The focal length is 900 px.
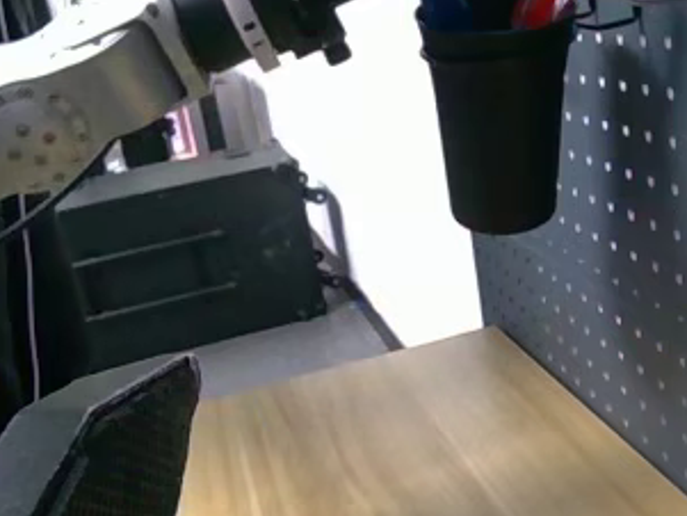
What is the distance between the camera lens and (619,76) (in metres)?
0.462

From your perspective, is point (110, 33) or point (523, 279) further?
point (523, 279)

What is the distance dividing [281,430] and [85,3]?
1.177 ft

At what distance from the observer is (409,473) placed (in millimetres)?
583

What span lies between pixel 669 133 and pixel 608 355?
0.597 ft

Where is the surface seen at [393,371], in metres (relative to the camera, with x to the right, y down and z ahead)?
(0.043, 0.093, 0.740)

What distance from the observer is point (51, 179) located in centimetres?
42.3

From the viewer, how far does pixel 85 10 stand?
1.391 feet

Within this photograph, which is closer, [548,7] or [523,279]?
[548,7]

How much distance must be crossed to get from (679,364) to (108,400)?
1.453ft

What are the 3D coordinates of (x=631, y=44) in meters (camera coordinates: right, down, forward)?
(0.143, -0.105, 0.444)

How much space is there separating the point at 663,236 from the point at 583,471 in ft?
0.550

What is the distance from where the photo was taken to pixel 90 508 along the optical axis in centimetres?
7.3

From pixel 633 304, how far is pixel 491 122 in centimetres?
15.0

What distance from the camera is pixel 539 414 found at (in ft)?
2.046

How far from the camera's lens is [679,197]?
0.432m

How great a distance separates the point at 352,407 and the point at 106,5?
0.372 m

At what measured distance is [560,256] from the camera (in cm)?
60.4

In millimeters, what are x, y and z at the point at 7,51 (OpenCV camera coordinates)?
(-148, -91, 423)

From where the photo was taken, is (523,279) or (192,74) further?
(523,279)

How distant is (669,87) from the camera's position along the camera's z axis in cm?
41.7
